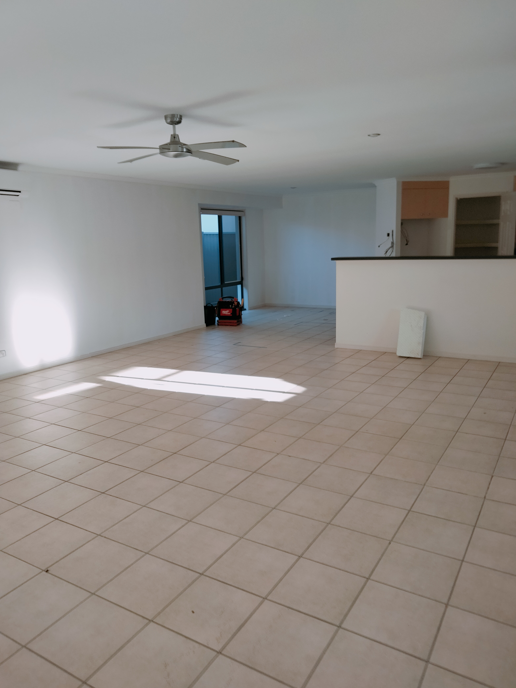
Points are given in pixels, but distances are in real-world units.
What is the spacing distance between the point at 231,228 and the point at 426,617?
8.94 meters

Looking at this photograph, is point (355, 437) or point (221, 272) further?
point (221, 272)

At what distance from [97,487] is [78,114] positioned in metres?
2.60

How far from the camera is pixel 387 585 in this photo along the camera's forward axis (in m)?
2.15

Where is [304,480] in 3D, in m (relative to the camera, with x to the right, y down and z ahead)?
(0.28, 0.84, 3.10)

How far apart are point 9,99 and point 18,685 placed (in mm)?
3231

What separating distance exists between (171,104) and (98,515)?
2.67 metres

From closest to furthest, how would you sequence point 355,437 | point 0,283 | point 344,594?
point 344,594 → point 355,437 → point 0,283

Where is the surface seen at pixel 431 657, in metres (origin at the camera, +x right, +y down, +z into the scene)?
(0.61, 1.11, 1.79)

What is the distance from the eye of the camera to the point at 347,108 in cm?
371

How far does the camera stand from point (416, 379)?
16.9ft

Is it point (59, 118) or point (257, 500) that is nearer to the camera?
point (257, 500)

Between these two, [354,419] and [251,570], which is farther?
[354,419]

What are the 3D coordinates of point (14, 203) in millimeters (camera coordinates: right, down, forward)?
(-2707, -1567, 5637)

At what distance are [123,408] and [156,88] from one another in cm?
270

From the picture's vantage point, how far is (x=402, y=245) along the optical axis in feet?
28.7

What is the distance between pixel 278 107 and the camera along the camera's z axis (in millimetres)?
3607

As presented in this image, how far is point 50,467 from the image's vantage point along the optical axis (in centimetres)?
342

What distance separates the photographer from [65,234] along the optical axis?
6.23 metres

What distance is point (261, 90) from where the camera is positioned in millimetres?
3213

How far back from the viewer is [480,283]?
5742 millimetres

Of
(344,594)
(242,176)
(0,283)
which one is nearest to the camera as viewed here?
(344,594)

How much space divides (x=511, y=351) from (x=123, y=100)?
472 centimetres
